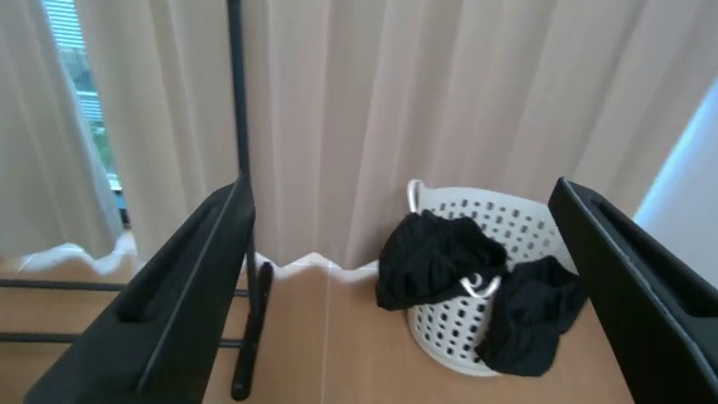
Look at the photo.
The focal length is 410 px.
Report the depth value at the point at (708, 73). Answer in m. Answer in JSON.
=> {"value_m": 0.896}
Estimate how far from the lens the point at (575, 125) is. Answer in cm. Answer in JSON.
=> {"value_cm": 98.3}
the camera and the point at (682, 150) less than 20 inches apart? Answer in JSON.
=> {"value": false}
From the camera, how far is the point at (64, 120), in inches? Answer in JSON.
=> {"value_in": 37.4}
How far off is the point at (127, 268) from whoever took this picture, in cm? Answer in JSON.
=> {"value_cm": 116.4}
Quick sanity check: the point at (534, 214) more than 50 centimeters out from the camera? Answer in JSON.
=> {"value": true}
